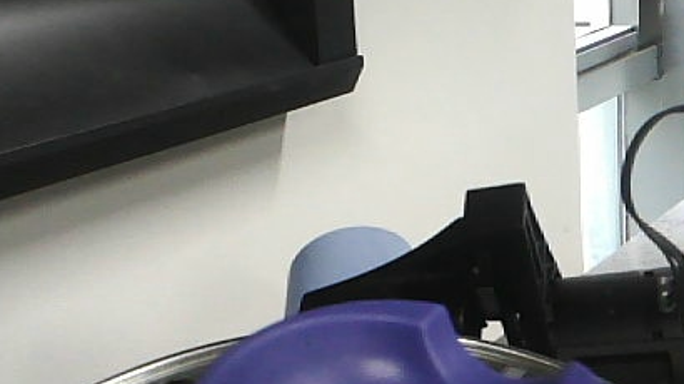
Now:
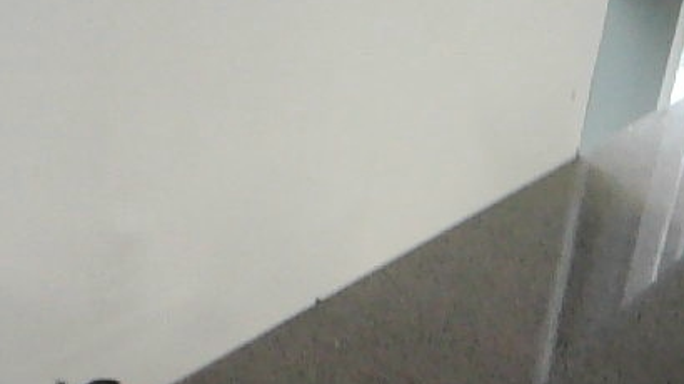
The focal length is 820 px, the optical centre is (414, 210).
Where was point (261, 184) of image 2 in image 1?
hidden
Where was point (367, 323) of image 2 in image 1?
out of view
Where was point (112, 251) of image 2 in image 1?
out of view
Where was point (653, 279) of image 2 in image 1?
hidden
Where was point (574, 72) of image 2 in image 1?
[563, 212]
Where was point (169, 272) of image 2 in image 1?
out of view
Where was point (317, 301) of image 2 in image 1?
out of view
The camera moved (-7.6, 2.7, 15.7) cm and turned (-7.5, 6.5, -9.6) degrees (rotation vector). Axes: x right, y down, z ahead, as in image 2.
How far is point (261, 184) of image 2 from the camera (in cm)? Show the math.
Same point in image 1: hidden, so can't triangulate
Depth: about 46.1 cm
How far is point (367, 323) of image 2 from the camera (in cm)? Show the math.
Same point in image 1: out of view, so can't triangulate
Depth: about 52.2 cm
